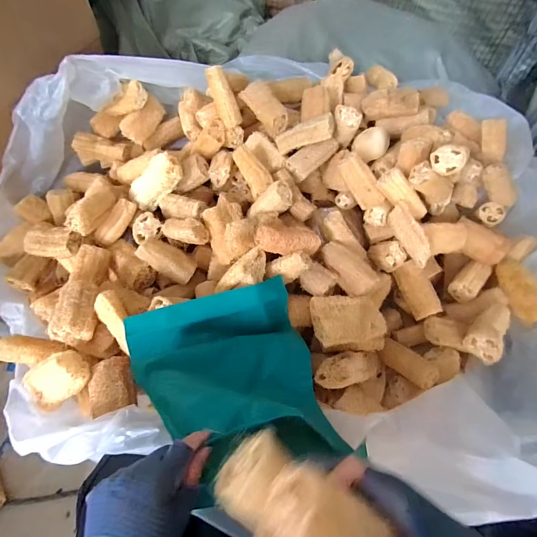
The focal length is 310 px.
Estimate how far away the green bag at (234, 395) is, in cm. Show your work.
Edges: (134, 315), (211, 504)
Physical span ≈ 28.2 cm
Span in the image = √((211 − 134)² + (504 − 315)²) = 204 px
Depth = focal length × physical span / span in the image = 310 × 28.2 / 204 = 42.9 cm
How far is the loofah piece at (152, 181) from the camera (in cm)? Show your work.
Edges: (176, 157), (137, 205)
Physical span ≈ 13.4 cm
Span in the image = √((176 − 137)² + (205 − 157)²) = 62 px
Depth = focal length × physical span / span in the image = 310 × 13.4 / 62 = 67.0 cm
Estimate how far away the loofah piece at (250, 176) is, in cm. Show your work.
Edges: (240, 145), (264, 191)
Physical span ≈ 10.9 cm
Span in the image = √((264 − 240)² + (191 − 145)²) = 52 px
Depth = focal length × physical span / span in the image = 310 × 10.9 / 52 = 65.0 cm
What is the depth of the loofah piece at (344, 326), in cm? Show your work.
Edges: (311, 322), (386, 322)
Physical span ≈ 13.4 cm
Span in the image = 386 − 311 = 75 px
Depth = focal length × physical span / span in the image = 310 × 13.4 / 75 = 55.4 cm
